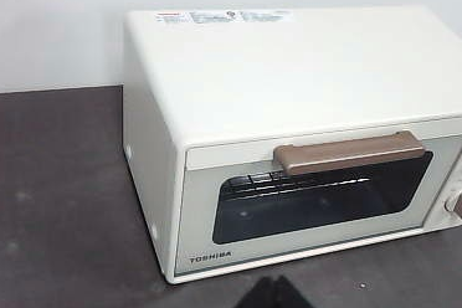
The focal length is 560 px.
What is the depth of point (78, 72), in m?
0.78
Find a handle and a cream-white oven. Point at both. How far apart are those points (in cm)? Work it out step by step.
Handle: at (400, 147), depth: about 48.7 cm
Cream-white oven: at (289, 134), depth: about 45.7 cm
Offset across the image: about 9.7 cm
Depth offset = 48.7 - 45.7 = 3.0 cm
Straight-line distance = sqrt(offset across the image^2 + depth offset^2) = sqrt(9.7^2 + 3.0^2) = 10.2 cm
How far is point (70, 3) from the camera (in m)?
0.71
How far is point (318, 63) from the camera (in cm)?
54.2
